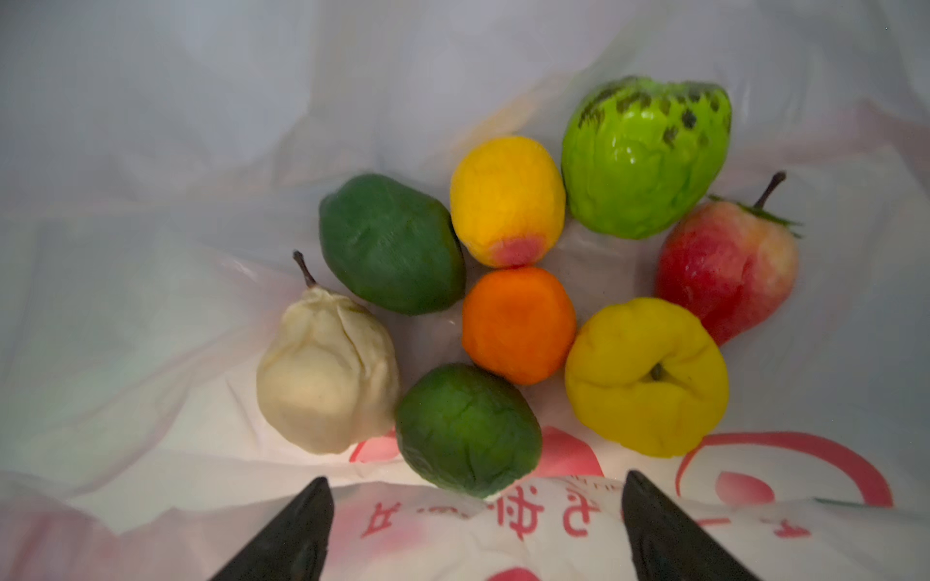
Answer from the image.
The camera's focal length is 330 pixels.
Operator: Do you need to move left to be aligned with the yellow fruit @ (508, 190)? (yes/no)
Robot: No
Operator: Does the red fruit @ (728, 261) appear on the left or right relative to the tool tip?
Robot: Right
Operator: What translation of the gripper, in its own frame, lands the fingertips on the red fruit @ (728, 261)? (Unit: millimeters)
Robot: 124 millimeters right, 34 millimeters up and 86 millimeters forward
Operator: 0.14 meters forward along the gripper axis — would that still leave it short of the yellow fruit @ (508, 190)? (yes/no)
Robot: No
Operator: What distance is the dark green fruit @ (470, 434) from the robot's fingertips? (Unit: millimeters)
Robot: 65 millimeters
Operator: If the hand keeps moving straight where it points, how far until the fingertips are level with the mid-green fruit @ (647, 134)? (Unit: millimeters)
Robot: 95 millimeters
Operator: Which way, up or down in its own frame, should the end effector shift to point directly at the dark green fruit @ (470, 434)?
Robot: Down
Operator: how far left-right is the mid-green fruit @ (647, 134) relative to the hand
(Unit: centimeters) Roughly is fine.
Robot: 8 centimeters right
